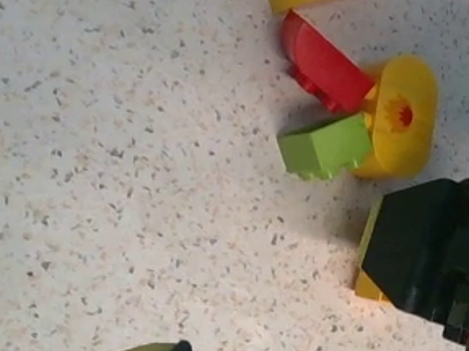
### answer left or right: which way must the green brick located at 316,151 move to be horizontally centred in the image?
left

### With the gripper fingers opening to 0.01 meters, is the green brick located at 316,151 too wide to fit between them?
yes

